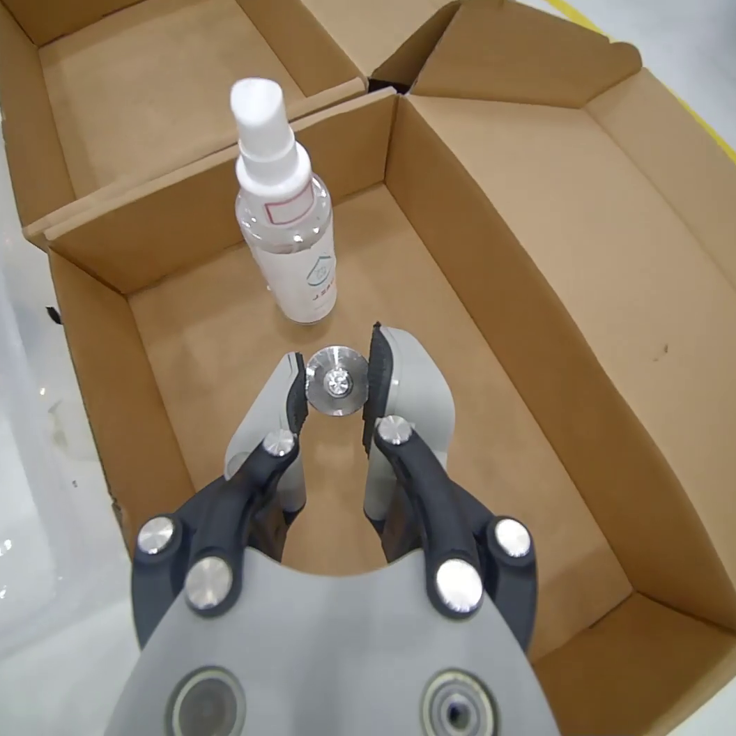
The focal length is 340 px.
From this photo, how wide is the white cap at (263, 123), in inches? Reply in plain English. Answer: The white cap at (263, 123) measures 0.6 inches across.
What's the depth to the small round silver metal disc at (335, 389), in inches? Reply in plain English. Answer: The estimated depth of the small round silver metal disc at (335, 389) from the camera is 5.2 inches.
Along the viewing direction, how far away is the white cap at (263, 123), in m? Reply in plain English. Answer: In camera coordinates, the white cap at (263, 123) has a depth of 0.095 meters.
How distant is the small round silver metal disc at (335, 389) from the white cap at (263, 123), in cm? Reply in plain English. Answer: The actual distance between the white cap at (263, 123) and the small round silver metal disc at (335, 389) is close to 9.1 centimeters.
